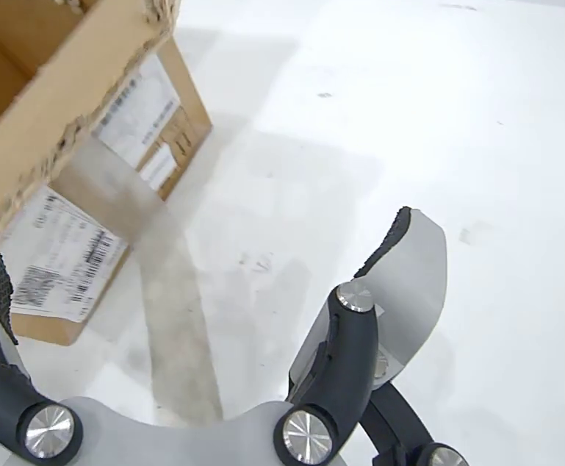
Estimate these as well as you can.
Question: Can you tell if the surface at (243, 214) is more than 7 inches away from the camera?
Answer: Yes

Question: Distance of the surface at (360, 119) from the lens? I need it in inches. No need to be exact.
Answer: 12 inches

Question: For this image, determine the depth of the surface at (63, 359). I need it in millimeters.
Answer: 266 millimeters

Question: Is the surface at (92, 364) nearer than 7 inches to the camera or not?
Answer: No

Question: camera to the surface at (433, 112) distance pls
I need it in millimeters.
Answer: 297 millimeters

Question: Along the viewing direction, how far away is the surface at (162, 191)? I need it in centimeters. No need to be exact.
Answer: 30 centimeters

